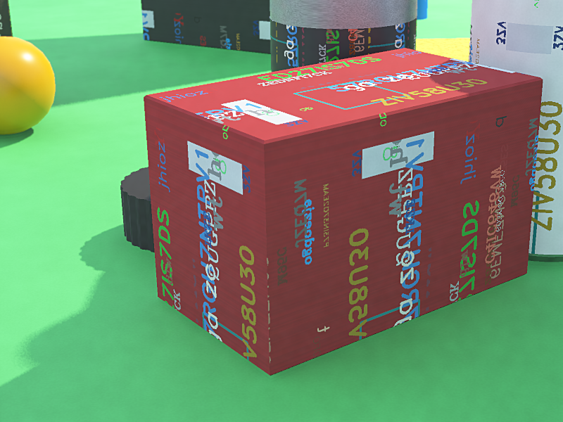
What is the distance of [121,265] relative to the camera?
0.39 metres

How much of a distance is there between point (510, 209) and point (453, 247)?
0.101 feet

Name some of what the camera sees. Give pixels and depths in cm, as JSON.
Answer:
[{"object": "box", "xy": [339, 197], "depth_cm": 30.2}]

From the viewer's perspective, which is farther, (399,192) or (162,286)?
(162,286)

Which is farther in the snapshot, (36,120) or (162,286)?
(36,120)

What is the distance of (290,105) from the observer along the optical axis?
31.5cm

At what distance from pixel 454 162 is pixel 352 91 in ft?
0.14

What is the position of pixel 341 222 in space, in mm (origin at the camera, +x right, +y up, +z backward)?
(19, -4, -306)

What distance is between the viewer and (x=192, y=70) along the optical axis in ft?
2.38

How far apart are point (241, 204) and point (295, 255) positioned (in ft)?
0.08

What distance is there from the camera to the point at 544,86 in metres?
0.36

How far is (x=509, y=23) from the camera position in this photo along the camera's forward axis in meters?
0.36

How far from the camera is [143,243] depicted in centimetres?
40.4

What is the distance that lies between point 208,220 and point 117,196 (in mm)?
163

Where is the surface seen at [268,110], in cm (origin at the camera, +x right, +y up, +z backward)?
(-0.4, 3.3, -31.1)

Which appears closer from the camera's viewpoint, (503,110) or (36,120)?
(503,110)

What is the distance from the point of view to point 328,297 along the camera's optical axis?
312 mm

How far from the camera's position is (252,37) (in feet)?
2.56
